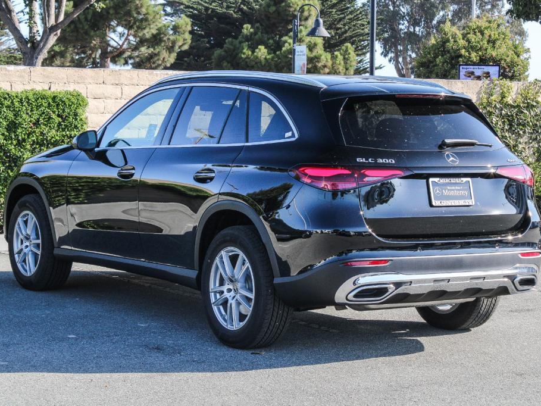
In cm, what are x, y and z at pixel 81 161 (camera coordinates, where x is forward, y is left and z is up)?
(725, 152, 33)

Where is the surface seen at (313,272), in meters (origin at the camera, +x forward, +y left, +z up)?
(5.13, -0.25, -0.40)

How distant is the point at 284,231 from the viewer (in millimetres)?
5226

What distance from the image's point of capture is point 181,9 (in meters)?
61.6

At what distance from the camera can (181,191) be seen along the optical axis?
6.06 m

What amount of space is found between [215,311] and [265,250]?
0.66 m

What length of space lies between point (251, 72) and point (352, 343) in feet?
6.45

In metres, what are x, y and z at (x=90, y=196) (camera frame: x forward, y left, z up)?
(7.05, 1.40, 0.05)

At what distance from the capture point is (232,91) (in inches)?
242

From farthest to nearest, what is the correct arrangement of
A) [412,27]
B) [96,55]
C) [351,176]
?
1. [412,27]
2. [96,55]
3. [351,176]

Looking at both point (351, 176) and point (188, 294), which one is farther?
point (188, 294)

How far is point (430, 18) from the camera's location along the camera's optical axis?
7496 centimetres

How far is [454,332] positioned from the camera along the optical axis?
21.1 ft

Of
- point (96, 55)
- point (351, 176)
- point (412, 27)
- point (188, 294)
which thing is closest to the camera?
point (351, 176)

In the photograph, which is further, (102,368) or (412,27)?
(412,27)

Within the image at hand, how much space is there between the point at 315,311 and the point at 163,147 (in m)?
1.81

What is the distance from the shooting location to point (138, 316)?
680cm

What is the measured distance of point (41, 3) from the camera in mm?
27599

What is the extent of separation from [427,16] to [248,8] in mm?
24559

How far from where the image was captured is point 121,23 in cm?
4562

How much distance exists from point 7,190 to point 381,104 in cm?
401

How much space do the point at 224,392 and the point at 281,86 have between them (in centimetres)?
203

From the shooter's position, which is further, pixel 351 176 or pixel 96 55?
pixel 96 55
